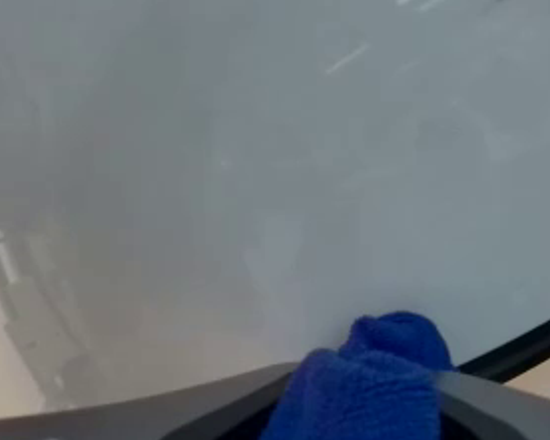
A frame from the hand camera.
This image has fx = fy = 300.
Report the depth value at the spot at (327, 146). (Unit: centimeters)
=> About 11.6 centimeters from the camera.
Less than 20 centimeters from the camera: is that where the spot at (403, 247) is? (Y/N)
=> Y.
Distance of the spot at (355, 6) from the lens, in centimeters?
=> Its depth is about 10.8 centimeters.
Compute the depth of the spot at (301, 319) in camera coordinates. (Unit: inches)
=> It's roughly 5.0 inches from the lens.
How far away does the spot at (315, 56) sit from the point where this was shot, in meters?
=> Approximately 0.113 meters.
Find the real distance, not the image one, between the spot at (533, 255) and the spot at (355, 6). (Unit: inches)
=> Estimated: 5.6 inches.
